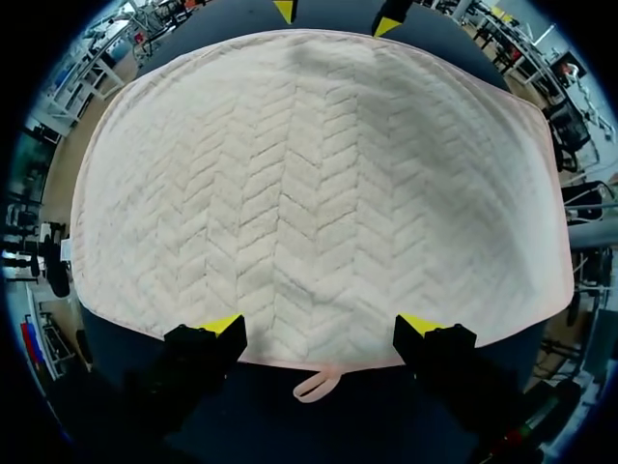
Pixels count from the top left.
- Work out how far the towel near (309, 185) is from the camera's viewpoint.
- 5.3 inches
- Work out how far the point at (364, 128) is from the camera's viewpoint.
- 5.5 inches
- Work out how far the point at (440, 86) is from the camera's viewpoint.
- 5.9 inches
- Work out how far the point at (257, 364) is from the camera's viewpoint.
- 4.8 inches
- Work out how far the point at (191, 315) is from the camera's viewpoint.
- 4.9 inches
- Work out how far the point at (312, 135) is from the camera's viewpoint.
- 5.4 inches
